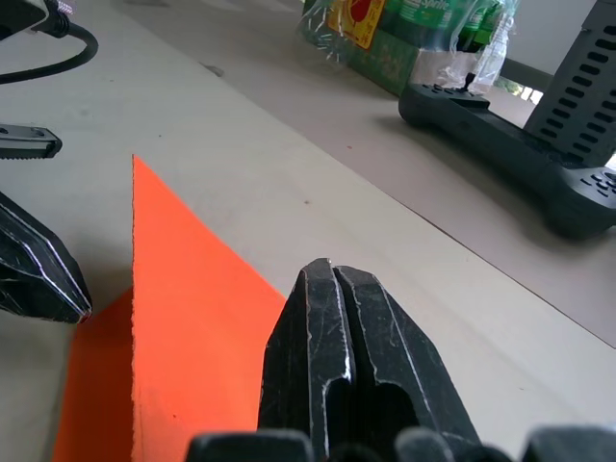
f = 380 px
Depth estimate for point (432, 83), please. Give it in cm. Answer in JSON. Answer: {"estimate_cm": 40.3}
is point (45, 354) closer than 9 cm to the camera
Answer in JSON. Answer: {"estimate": false}
Is point (66, 386) further away from the camera than point (534, 238)? Answer in JSON. Answer: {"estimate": false}
Which is the more distant of point (101, 243) and point (404, 228)? Answer in JSON. Answer: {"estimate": "point (404, 228)"}
How much distance lies between point (66, 386) and point (534, 238), point to point? Give it in cm. Answer in JSON. Answer: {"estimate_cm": 27.8}
Guess how far point (602, 372) is from the lens. Give it in cm. Answer in JSON. Answer: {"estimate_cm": 17.7}
